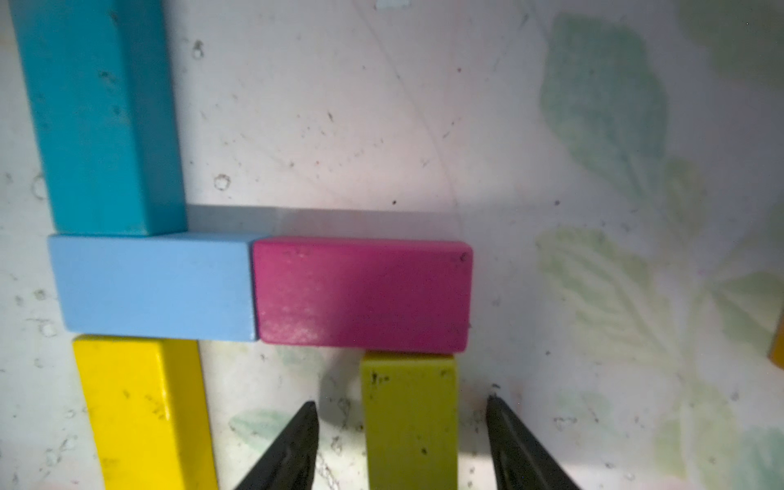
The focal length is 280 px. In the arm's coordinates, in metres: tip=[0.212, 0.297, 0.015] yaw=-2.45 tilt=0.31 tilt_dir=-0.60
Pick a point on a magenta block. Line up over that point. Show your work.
Magenta block: pixel (379, 295)
Where the gripper would land: (406, 408)
Error right in the image ≈ -0.007 m
Error up in the image ≈ 0.042 m
Image right, in the arm's axes = (cos(yaw), sin(yaw)) = (cos(-2.45), sin(-2.45)) = (-0.770, -0.638)
Image up, in the arm's axes = (-sin(yaw), cos(yaw)) = (0.638, -0.770)
Move = error right × image right + error up × image up = -0.007 × (-0.770, -0.638) + 0.042 × (0.638, -0.770) = (0.032, -0.028) m
Goal = tip + move = (0.212, 0.297) + (0.032, -0.028) = (0.244, 0.269) m
Length of the move = √(0.032² + (-0.028)²) = 0.043 m
Lined up to begin with (within 0.02 m)? 0.043 ≥ 0.02, so no
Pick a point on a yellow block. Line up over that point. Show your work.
Yellow block: pixel (143, 386)
Where the gripper would land: (406, 408)
Error right in the image ≈ -0.081 m
Error up in the image ≈ 0.012 m
Image right, in the arm's axes = (cos(yaw), sin(yaw)) = (cos(-2.45), sin(-2.45)) = (-0.770, -0.638)
Image up, in the arm's axes = (-sin(yaw), cos(yaw)) = (0.638, -0.770)
Move = error right × image right + error up × image up = -0.081 × (-0.770, -0.638) + 0.012 × (0.638, -0.770) = (0.070, 0.042) m
Goal = tip + move = (0.212, 0.297) + (0.070, 0.042) = (0.282, 0.339) m
Length of the move = √(0.070² + 0.042²) = 0.082 m
Lined up to begin with (within 0.02 m)? 0.082 ≥ 0.02, so no
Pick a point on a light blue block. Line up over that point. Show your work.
Light blue block: pixel (170, 286)
Where the gripper would land: (406, 408)
Error right in the image ≈ -0.067 m
Error up in the image ≈ 0.043 m
Image right, in the arm's axes = (cos(yaw), sin(yaw)) = (cos(-2.45), sin(-2.45)) = (-0.770, -0.638)
Image up, in the arm's axes = (-sin(yaw), cos(yaw)) = (0.638, -0.770)
Move = error right × image right + error up × image up = -0.067 × (-0.770, -0.638) + 0.043 × (0.638, -0.770) = (0.079, 0.010) m
Goal = tip + move = (0.212, 0.297) + (0.079, 0.010) = (0.291, 0.307) m
Length of the move = √(0.079² + 0.010²) = 0.080 m
Lined up to begin with (within 0.02 m)? 0.080 ≥ 0.02, so no
